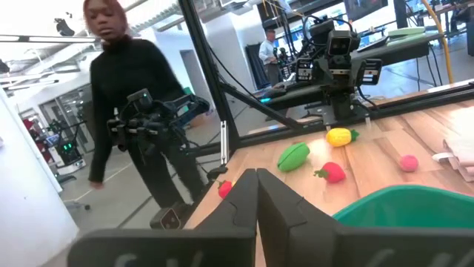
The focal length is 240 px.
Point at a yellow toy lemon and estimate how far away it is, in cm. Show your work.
Pixel: (339, 136)
Edges: (326, 137), (356, 137)
Apparent span = 356 - 326 = 30 px
Real span ≈ 7.4 cm
Depth = focal length · real span / apparent span = 240 · 7.4 / 30 = 59.2 cm
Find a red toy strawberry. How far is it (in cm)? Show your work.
Pixel: (331, 173)
Edges: (322, 168), (344, 178)
Apparent span = √((344 - 322)² + (178 - 168)²) = 24 px
Real span ≈ 4.4 cm
Depth = focal length · real span / apparent span = 240 · 4.4 / 24 = 44.0 cm
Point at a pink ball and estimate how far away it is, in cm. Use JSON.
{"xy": [409, 162], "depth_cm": 40.9}
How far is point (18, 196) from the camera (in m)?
2.434
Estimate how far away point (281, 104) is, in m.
1.111
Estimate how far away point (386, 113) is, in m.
0.672
